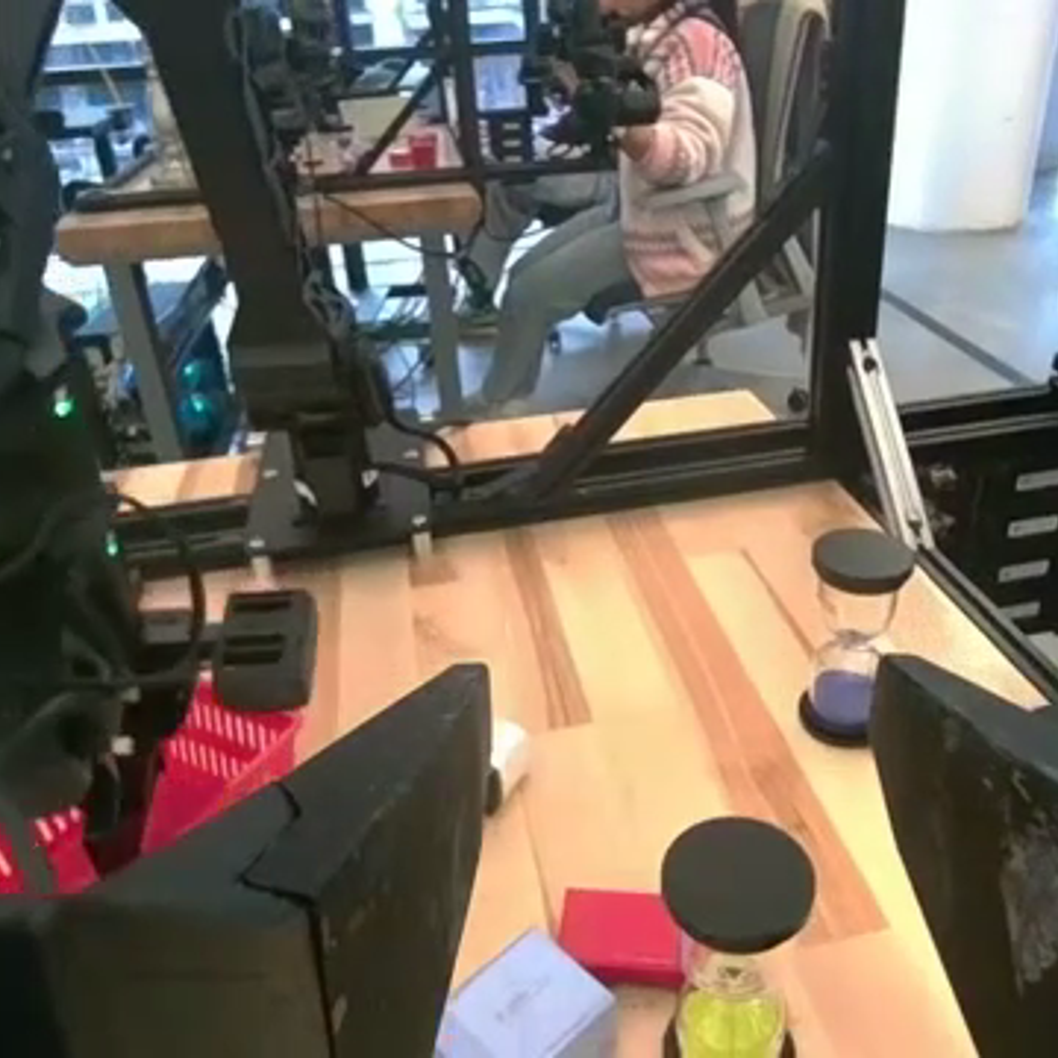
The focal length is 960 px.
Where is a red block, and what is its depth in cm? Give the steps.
Position in the image: (621, 941)
Endpoints: (619, 982), (625, 894)
Apparent size = √((625 − 619)² + (982 − 894)²) = 88 px
Real size ≈ 3.3 cm
Depth = focal length × real size / apparent size = 960 × 3.3 / 88 = 36.0 cm
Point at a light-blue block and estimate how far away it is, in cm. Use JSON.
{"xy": [530, 1012], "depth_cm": 32.7}
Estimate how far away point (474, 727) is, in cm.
9.2
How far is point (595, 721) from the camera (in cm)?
49.4
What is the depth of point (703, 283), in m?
0.625
